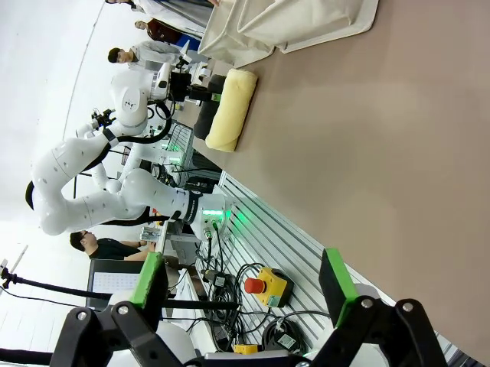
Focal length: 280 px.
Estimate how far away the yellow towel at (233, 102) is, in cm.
69.5
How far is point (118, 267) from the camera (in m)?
1.216
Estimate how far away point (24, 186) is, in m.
4.124
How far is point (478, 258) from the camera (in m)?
0.180
